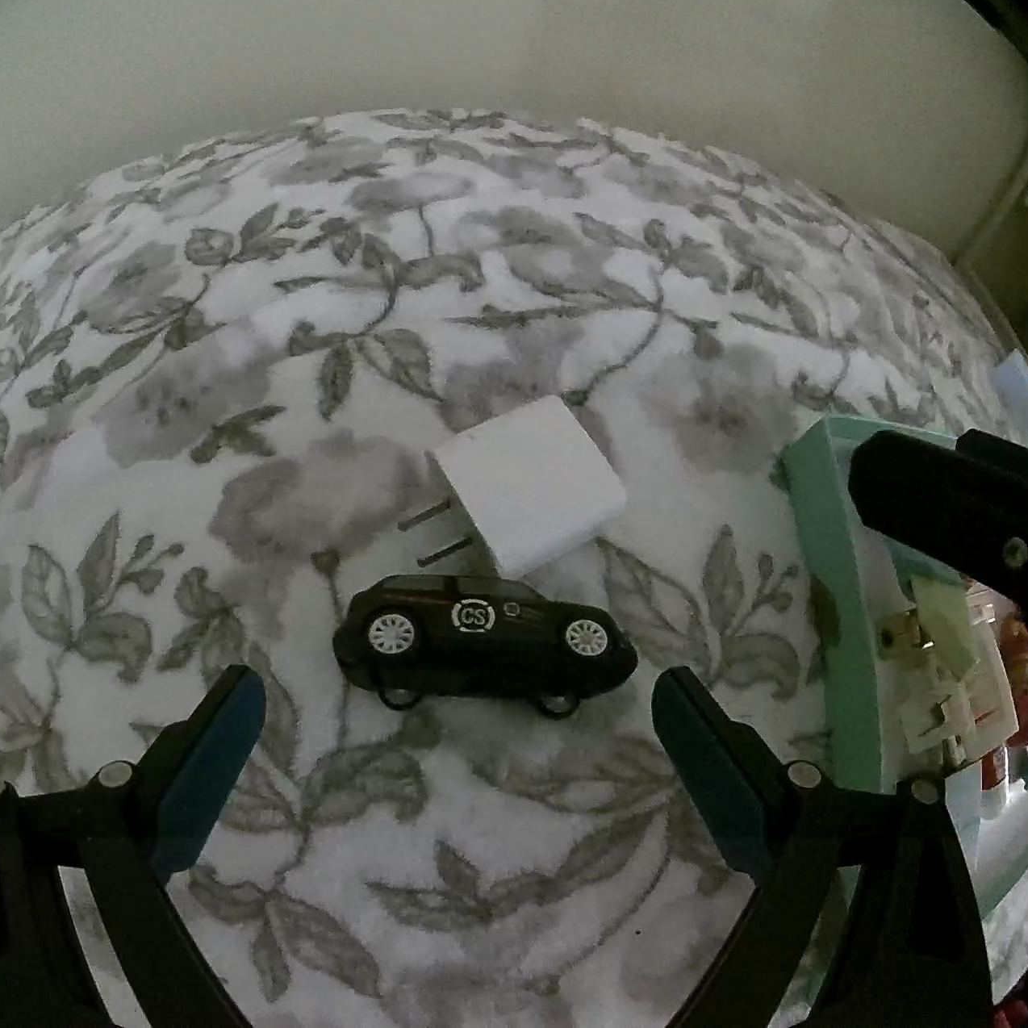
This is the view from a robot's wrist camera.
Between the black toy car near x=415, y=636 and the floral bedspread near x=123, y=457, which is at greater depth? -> the floral bedspread
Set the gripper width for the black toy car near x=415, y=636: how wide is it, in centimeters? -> 2.9 centimeters
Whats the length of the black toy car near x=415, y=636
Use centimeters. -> 7.0 centimeters
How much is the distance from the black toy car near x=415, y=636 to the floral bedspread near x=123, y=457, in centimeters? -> 13.3 centimeters
